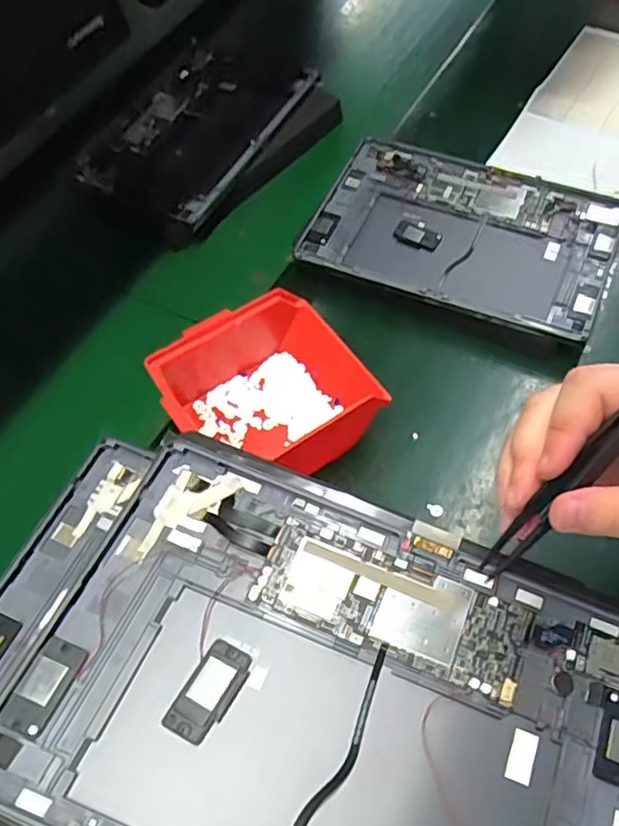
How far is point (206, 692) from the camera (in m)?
0.258
